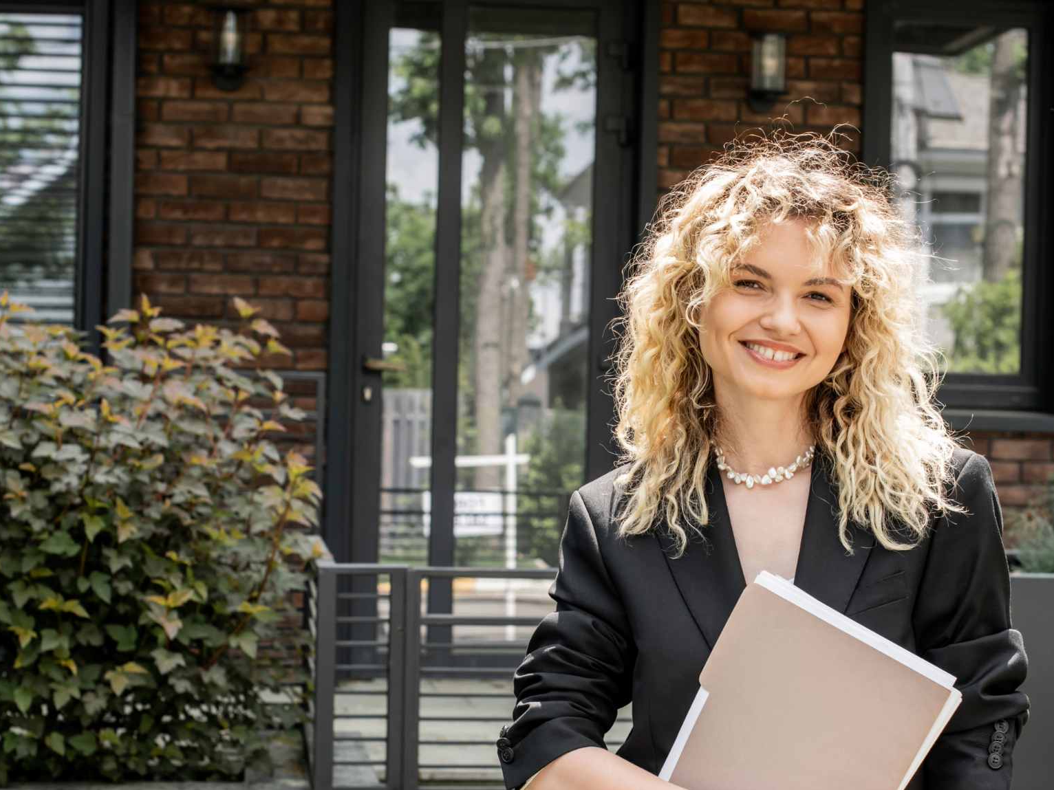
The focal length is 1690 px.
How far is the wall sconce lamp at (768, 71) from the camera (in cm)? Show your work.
Edge pixels: (768, 32), (767, 108)
Physical size ≈ 27.8 cm
Apparent size = √((768 − 767)² + (108 − 32)²) = 76 px
Distance from the camera = focal length × physical size ÷ apparent size = 1690 × 27.8 ÷ 76 = 618.2 cm
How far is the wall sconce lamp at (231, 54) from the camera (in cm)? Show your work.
Edge pixels: (238, 9), (223, 90)
Physical size ≈ 28.7 cm
Apparent size = √((238 − 223)² + (90 − 9)²) = 82 px
Distance from the camera = focal length × physical size ÷ apparent size = 1690 × 28.7 ÷ 82 = 591.5 cm
